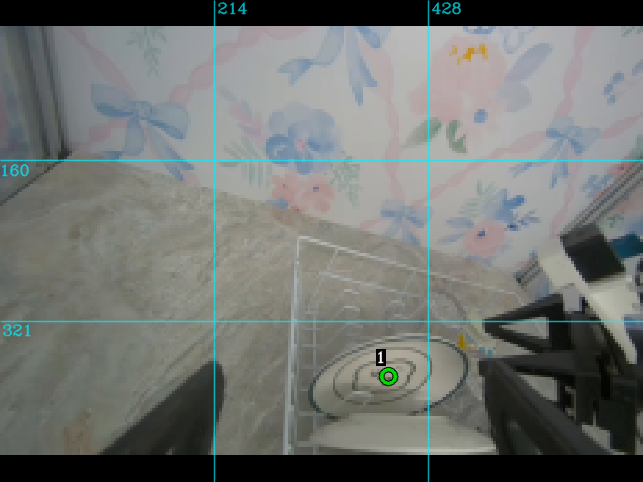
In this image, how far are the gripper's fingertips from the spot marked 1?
0.217 m

